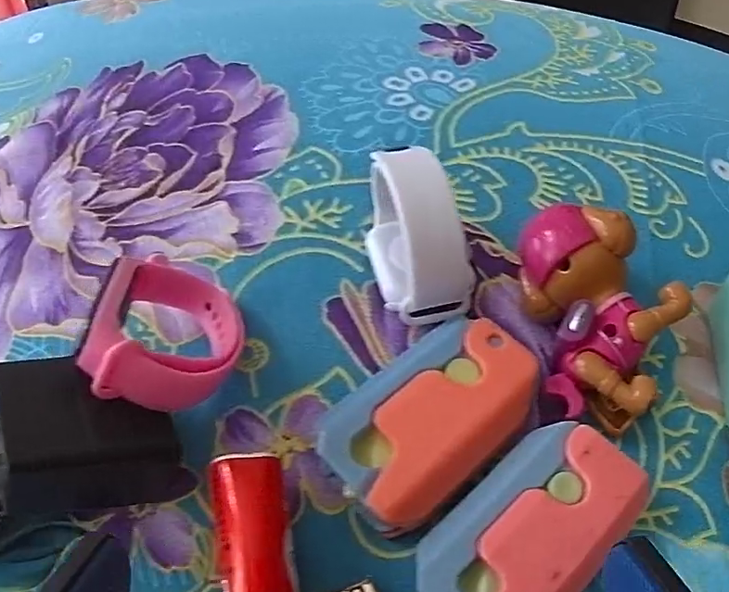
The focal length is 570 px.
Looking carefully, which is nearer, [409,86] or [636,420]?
[636,420]

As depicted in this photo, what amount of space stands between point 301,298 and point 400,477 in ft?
0.273

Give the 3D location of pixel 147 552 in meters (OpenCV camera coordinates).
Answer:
(-0.066, 0.076, 0.150)

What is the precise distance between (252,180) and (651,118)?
0.204m

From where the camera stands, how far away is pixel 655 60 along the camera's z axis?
0.296 m

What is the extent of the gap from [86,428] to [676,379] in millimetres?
193

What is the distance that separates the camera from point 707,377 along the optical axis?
18.2cm

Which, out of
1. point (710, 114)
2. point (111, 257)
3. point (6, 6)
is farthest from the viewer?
point (6, 6)

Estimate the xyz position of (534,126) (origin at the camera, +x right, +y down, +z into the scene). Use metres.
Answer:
(0.081, -0.083, 0.258)

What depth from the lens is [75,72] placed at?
0.320 meters

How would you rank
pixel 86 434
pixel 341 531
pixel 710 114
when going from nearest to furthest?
1. pixel 86 434
2. pixel 341 531
3. pixel 710 114

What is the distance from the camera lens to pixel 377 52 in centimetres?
29.7

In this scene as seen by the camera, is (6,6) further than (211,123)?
Yes

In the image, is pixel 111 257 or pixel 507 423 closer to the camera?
pixel 507 423

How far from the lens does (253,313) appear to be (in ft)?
0.667

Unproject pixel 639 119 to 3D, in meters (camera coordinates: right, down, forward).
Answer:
(0.141, -0.096, 0.263)

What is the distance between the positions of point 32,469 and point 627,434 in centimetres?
18.0

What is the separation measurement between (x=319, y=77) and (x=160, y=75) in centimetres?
9.8

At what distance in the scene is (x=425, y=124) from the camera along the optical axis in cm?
25.9

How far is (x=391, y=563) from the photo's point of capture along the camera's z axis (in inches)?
5.93

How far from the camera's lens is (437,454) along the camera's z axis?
5.95 inches

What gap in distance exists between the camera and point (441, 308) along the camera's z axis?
7.43 inches

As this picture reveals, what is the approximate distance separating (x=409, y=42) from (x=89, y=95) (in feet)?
0.620
